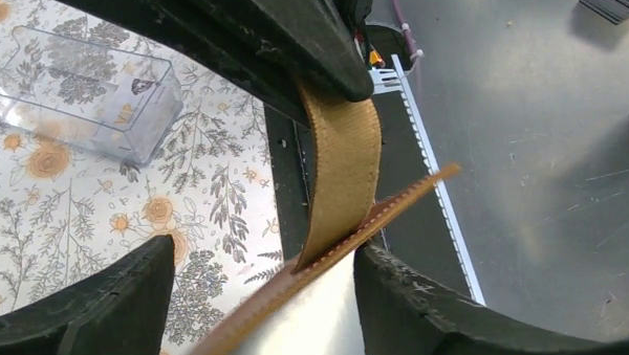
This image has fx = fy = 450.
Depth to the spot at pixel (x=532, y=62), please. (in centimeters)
53.6 centimeters
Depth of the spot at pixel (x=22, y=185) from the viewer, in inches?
17.1 inches
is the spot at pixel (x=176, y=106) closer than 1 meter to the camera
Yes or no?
yes
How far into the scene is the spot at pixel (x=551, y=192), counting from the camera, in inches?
17.6 inches
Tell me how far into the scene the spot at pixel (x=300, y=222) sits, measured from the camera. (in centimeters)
42.7 centimeters
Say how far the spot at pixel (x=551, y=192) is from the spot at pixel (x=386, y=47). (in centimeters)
23.8 centimeters
